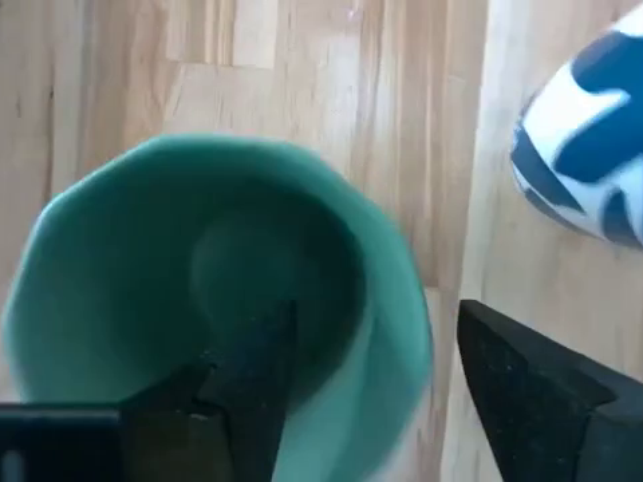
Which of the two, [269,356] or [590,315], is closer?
[269,356]

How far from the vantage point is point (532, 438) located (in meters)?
0.07

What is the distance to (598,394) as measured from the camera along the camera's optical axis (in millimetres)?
60

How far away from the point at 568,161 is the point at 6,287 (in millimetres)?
221

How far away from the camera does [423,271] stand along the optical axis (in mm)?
189

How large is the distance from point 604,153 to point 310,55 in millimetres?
119

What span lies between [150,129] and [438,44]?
0.411 ft

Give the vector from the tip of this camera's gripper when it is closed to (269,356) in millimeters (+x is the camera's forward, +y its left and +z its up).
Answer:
(-31, 25, -1)

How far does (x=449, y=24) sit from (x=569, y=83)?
0.07m

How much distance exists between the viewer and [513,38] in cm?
18.0

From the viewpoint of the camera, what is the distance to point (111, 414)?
35 mm

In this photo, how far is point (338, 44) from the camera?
0.18 metres

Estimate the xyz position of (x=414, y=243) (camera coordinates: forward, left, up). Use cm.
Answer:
(18.8, -4.1, -0.1)

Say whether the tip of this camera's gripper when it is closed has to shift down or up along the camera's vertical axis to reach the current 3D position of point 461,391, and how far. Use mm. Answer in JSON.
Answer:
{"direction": "down", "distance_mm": 49}

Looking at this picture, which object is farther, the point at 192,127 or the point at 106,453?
the point at 192,127

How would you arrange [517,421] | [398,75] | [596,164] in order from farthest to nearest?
[398,75]
[596,164]
[517,421]

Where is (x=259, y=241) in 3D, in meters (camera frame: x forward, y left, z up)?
(0.174, 0.025, 0.000)

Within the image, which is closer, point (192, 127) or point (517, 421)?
point (517, 421)

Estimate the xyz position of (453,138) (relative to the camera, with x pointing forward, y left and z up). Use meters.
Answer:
(0.184, -0.057, 0.044)

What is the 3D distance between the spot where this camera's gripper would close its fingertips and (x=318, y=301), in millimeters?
69

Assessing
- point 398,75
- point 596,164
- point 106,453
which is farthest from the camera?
point 398,75

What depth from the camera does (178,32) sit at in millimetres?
179

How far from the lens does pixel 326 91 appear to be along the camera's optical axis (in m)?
0.18

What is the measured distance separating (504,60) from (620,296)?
119mm

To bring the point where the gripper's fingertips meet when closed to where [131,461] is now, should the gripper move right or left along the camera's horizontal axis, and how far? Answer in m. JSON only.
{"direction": "left", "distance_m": 0.032}

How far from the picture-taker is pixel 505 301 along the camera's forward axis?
0.623ft

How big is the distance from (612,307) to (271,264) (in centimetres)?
15.6
